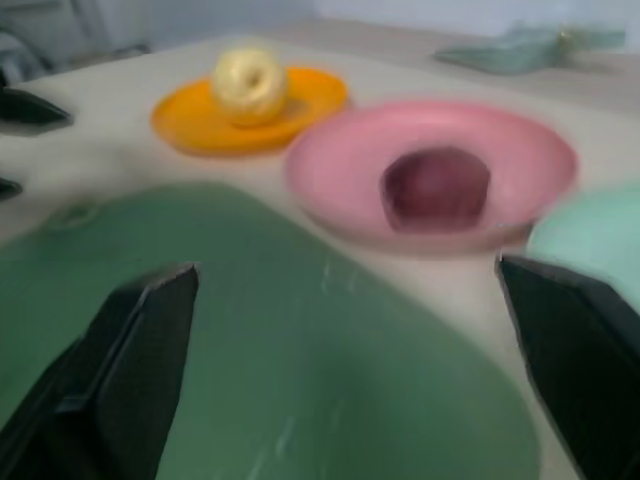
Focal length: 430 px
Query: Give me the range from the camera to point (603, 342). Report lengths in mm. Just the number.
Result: 66
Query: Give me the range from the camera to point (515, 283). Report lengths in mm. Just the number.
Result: 93
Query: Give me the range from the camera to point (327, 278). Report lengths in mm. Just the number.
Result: 234
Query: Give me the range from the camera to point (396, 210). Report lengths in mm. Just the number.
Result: 252
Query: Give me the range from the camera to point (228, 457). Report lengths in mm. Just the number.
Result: 160
